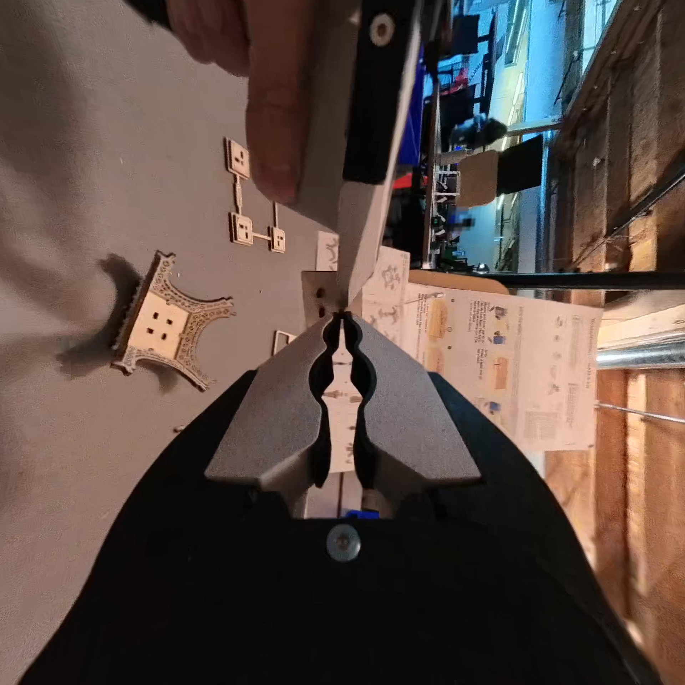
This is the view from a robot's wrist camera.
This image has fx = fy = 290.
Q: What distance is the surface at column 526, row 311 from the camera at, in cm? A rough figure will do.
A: Maybe 55 centimeters.
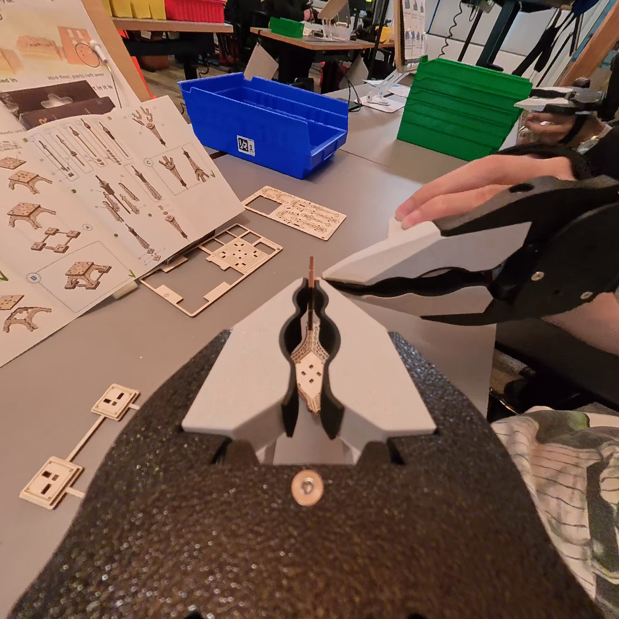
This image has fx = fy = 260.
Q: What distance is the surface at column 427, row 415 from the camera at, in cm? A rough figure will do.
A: Maybe 7 centimeters.
